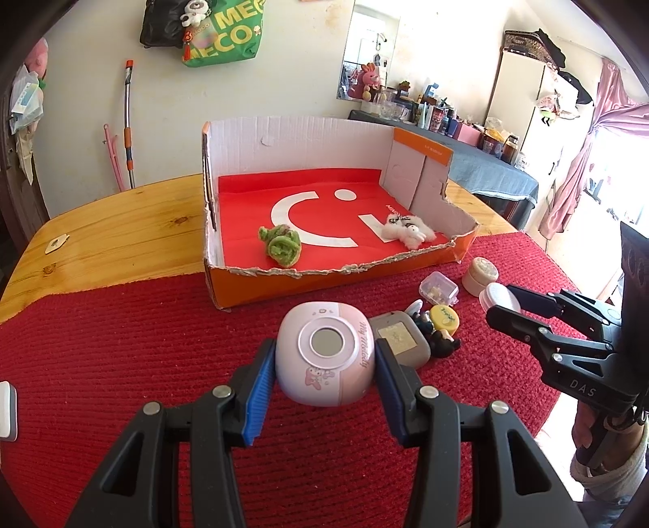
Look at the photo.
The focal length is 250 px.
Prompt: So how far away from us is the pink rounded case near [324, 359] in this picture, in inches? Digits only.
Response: 3.9

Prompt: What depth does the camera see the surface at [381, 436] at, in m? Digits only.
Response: 0.131

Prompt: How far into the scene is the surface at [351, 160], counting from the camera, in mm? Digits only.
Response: 349

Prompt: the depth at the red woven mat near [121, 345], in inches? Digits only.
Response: 5.6

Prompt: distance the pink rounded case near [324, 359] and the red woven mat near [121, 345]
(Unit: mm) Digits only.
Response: 166

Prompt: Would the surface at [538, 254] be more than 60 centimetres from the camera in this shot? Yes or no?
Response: No

